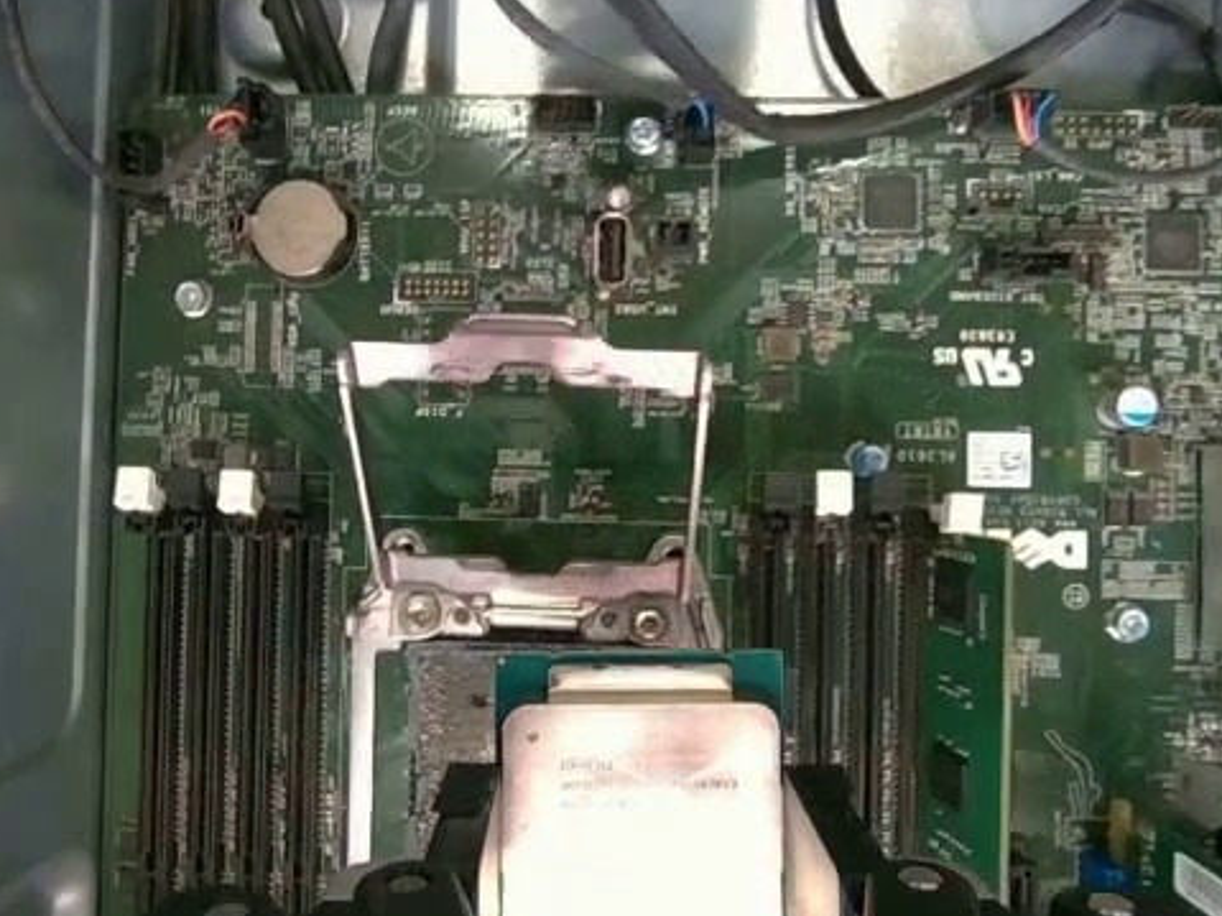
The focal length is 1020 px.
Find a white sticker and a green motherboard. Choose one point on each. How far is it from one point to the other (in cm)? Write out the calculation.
White sticker: at (996, 455), depth ≈ 20.7 cm
Green motherboard: at (924, 312), depth ≈ 20.9 cm
Gap across the image ≈ 3.3 cm
Depth gap = 20.9 - 20.7 = 0.2 cm
Total distance = sqrt(gap across the image^2 + depth gap^2) = sqrt(3.3^2 + 0.2^2) = 3.3 cm
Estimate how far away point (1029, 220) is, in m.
0.209
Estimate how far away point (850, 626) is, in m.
0.203
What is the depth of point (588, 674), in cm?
15.8
